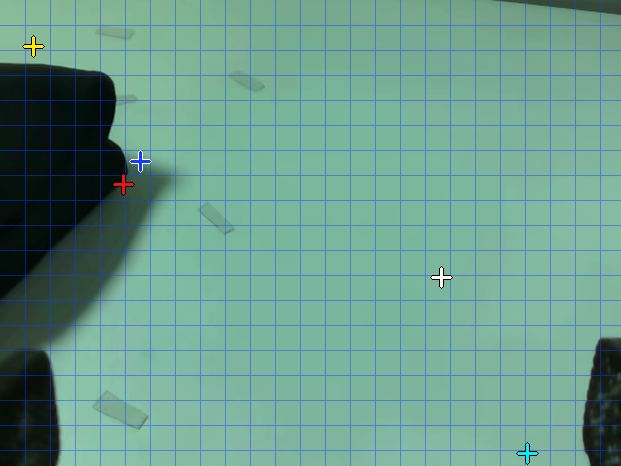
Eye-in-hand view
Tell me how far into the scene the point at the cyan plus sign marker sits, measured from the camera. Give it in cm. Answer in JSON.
{"result_cm": 38.0}
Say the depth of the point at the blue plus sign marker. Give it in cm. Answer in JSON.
{"result_cm": 50.9}
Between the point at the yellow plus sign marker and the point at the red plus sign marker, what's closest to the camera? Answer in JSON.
{"result": "point at the red plus sign marker"}
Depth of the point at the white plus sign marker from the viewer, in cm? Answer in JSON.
{"result_cm": 45.5}
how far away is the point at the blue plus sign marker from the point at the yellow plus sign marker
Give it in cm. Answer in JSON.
{"result_cm": 17.5}
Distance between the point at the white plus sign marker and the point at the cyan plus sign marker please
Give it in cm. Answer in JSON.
{"result_cm": 12.0}
